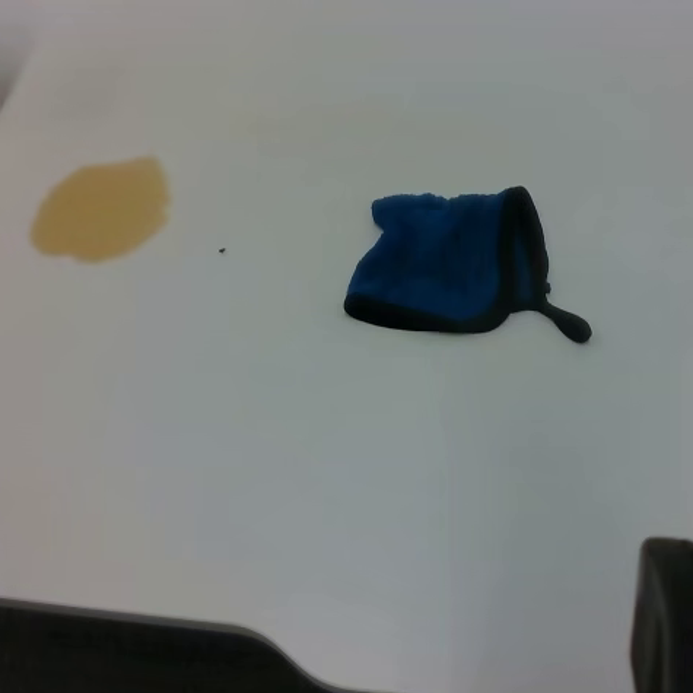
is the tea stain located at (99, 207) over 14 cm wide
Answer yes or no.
No
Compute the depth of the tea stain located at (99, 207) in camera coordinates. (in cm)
61.3 cm
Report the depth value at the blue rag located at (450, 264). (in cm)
58.0 cm
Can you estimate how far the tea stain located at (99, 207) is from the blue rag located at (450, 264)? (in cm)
24.5 cm
